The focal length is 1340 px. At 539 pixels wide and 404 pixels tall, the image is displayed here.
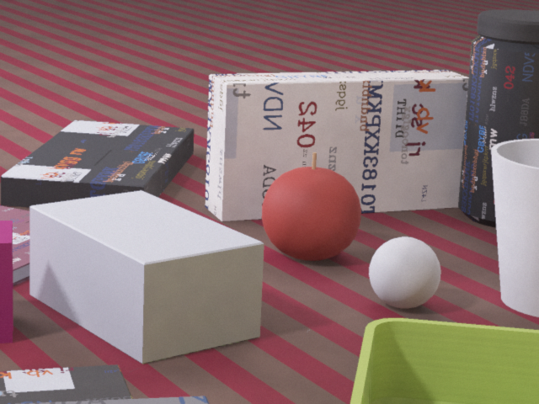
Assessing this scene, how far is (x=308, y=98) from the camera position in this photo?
904mm

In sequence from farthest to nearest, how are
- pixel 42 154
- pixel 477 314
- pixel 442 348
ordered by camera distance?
pixel 42 154, pixel 477 314, pixel 442 348

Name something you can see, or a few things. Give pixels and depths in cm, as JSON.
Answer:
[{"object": "box", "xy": [348, 131], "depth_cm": 92.1}]

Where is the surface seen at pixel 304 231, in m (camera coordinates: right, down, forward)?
(0.021, 0.017, 0.802)

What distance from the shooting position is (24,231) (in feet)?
2.721

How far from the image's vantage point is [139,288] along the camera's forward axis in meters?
0.649

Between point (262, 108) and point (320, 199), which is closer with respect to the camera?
point (320, 199)

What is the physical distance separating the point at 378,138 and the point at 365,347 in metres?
0.368

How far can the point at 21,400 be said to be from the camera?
1.790 feet

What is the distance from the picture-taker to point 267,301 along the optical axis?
2.473 ft

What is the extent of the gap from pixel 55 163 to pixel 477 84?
0.301m

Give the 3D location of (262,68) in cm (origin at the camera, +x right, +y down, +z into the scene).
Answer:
(-0.8, -15.1, 152.3)

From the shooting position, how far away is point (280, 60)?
1588 mm

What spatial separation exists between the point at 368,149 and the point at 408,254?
0.679 feet

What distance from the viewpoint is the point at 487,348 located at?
2.004ft

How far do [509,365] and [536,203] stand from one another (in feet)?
0.457

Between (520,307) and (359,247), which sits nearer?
(520,307)

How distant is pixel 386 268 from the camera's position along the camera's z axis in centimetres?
73.4
